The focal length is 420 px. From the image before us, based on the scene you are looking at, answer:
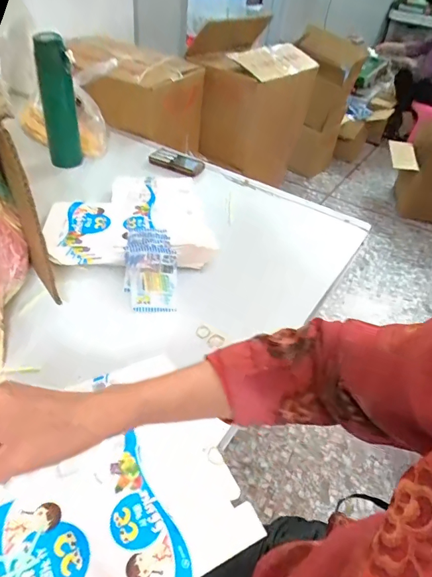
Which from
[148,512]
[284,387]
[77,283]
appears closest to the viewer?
[284,387]

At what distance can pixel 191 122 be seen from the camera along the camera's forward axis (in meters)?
1.32

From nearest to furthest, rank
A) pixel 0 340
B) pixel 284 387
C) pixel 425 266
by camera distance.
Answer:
1. pixel 284 387
2. pixel 0 340
3. pixel 425 266

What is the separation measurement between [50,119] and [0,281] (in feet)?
1.55

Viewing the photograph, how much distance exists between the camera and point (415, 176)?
250.3cm

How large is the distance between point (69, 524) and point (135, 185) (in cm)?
62.1

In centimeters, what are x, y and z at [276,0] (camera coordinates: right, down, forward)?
(31.1, -147.3, 214.6)

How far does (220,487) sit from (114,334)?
23.4cm

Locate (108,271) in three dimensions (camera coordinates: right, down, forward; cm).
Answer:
(-16.8, -2.6, 65.5)

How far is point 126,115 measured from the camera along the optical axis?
1107mm

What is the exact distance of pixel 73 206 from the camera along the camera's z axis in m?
0.77

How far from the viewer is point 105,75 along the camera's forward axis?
40.51 inches

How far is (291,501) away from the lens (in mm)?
1084

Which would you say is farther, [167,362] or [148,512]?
[167,362]

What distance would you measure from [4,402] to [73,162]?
2.452ft

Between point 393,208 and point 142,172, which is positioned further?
point 393,208

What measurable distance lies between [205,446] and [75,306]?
0.871 ft

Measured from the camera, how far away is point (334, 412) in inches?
14.61

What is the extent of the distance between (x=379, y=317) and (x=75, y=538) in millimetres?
1548

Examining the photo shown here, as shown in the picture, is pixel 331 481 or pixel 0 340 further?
pixel 331 481

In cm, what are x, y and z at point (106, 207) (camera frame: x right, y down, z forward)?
(-20.2, -14.9, 77.2)

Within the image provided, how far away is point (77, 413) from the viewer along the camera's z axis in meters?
0.30

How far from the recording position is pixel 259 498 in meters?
1.08
